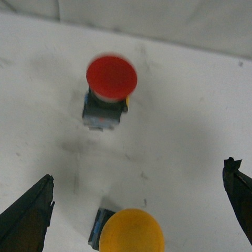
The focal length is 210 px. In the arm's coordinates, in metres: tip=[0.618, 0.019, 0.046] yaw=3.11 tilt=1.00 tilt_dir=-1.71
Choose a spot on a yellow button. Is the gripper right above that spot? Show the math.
Yellow button: pixel (129, 231)
Going straight down, the gripper lands at: (102, 202)
Error right in the image ≈ 0.007 m
Error up in the image ≈ -0.024 m
Image right, in the arm's axes = (cos(yaw), sin(yaw)) = (cos(3.11), sin(3.11)) = (-1.000, 0.032)
Image up, in the arm's axes = (-sin(yaw), cos(yaw)) = (-0.032, -1.000)
Move = error right * image right + error up * image up = 0.007 * (-1.000, 0.032) + (-0.024) * (-0.032, -1.000) = (-0.006, 0.024) m
New position = tip + move = (0.618, 0.019) + (-0.006, 0.024) = (0.612, 0.043) m
Length of the move = sqrt((-0.006)^2 + 0.024^2) = 0.025 m
Lined up (within 0.02 m)? 0.025 >= 0.02, so no
